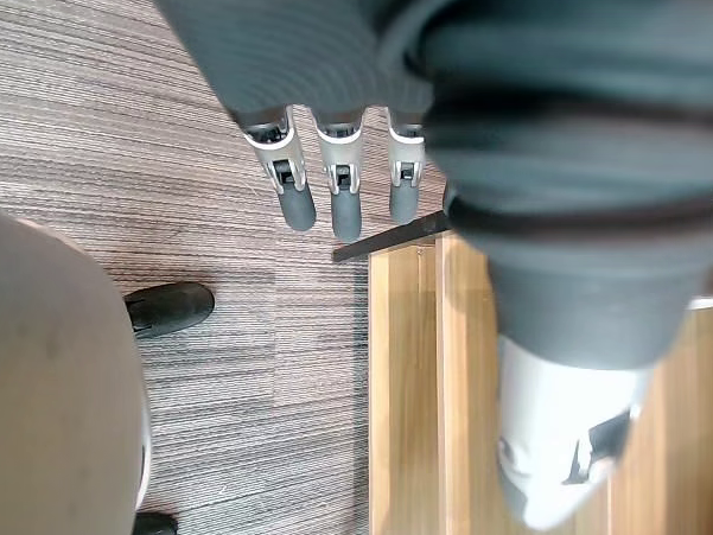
front-most of the surface at (393, 265), the surface at (447, 505): the surface at (447, 505)
the surface at (43, 112) / the surface at (393, 265) distance: 498mm
camera depth of the surface at (651, 272): 48mm
the surface at (42, 364) depth (from camera): 124mm
d(the surface at (395, 467), the surface at (645, 432)): 389mm
depth of the surface at (43, 112): 464mm
the surface at (395, 467) distance from viewpoint: 536mm
the surface at (645, 432) depth: 228mm
